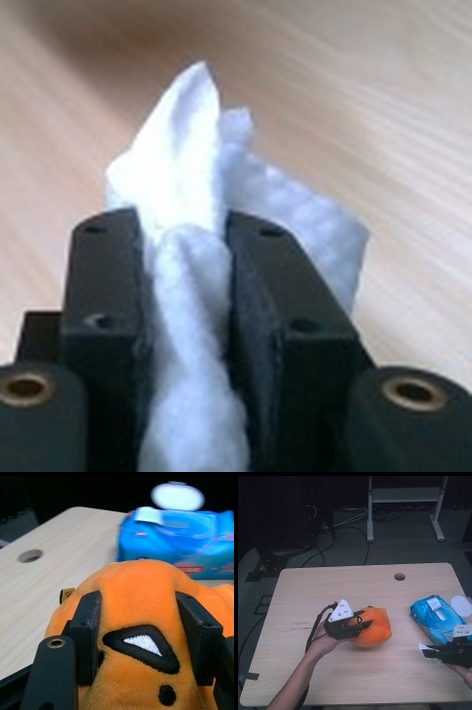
Depth-wise, of the thin white wipe at (x=199, y=189) and point (x=436, y=425), the nearer is point (x=436, y=425).
The z-distance from the camera to point (x=183, y=360) is 0.082 m.
Ranking point (x=172, y=141) and point (x=248, y=56) by depth, the farther comes out as point (x=248, y=56).
The distance from the camera to point (x=158, y=408) is 0.077 m.
The distance between the camera and point (x=214, y=18) comes out to 0.280 m.
Looking through the camera, point (x=53, y=179) is about 0.246 m away.
Measured point to point, the thin white wipe at (x=199, y=189) and point (x=214, y=18) are 0.185 m apart.
